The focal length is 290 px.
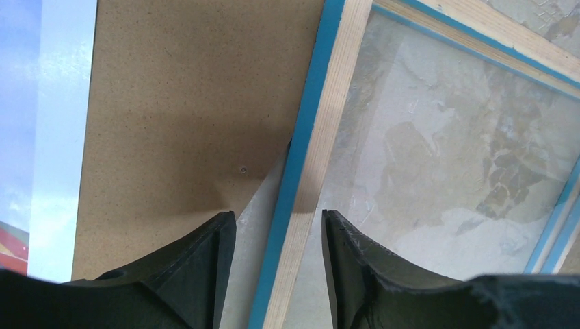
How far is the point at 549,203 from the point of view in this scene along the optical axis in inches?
11.83

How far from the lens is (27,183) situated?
0.124 meters

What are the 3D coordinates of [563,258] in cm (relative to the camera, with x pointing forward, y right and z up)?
(35.2, 32.6, -11.0)

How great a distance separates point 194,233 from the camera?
10.8 cm

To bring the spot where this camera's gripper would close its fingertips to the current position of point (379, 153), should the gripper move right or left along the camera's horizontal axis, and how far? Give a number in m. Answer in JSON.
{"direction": "right", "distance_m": 0.065}

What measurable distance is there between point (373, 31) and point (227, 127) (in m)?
0.099

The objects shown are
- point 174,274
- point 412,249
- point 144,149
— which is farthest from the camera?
point 412,249

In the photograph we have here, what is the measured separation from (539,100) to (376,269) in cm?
25.9

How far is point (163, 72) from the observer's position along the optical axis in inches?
5.14

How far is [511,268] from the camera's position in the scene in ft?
1.028

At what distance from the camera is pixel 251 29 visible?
0.457 ft

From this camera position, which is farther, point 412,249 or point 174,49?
point 412,249

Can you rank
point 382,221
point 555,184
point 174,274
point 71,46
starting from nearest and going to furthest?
point 174,274 < point 71,46 < point 382,221 < point 555,184

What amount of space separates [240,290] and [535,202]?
29.6 cm

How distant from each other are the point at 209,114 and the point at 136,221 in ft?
0.211

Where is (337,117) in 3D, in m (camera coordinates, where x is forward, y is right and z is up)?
(0.148, 0.022, 0.025)

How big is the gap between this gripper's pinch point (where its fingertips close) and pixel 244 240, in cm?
4.0

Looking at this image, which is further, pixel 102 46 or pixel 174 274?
pixel 102 46

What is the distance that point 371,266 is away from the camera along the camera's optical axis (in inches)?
3.10

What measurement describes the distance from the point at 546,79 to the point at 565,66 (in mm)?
15

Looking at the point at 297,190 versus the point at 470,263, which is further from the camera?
the point at 470,263

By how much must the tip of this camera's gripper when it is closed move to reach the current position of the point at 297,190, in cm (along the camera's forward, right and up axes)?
(1.2, 0.9, 1.2)

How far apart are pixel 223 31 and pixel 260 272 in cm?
14.0

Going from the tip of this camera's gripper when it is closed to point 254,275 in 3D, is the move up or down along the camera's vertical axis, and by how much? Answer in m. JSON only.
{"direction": "down", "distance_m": 0.044}

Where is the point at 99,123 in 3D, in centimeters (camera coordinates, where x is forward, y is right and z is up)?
(12.7, -8.5, 1.9)

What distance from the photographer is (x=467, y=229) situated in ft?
0.853

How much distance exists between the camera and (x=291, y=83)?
0.154 m
